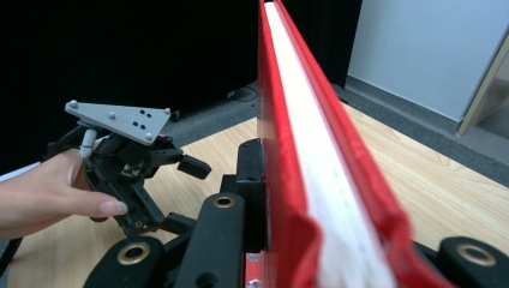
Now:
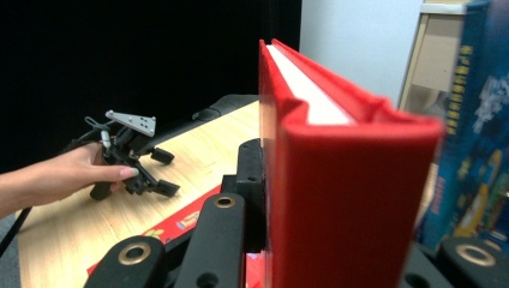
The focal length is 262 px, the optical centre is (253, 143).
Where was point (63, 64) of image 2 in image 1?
[95, 34]
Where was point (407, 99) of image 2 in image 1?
[484, 94]
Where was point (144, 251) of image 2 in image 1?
on the gripper
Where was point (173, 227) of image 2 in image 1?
out of view
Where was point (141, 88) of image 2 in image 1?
[175, 63]
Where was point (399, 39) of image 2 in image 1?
[489, 19]
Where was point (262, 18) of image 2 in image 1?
out of view
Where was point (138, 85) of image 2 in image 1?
[173, 60]
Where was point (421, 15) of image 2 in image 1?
out of view
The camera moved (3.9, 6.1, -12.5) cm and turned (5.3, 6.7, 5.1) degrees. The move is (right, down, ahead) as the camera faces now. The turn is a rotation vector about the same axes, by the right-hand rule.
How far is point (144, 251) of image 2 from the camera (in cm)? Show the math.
Same point in image 1: it moves with the camera, so can't triangulate
Depth by eye ≈ 5.8 cm
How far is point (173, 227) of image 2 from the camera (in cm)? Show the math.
Same point in image 1: out of view, so can't triangulate
Depth by eye ≈ 35.7 cm
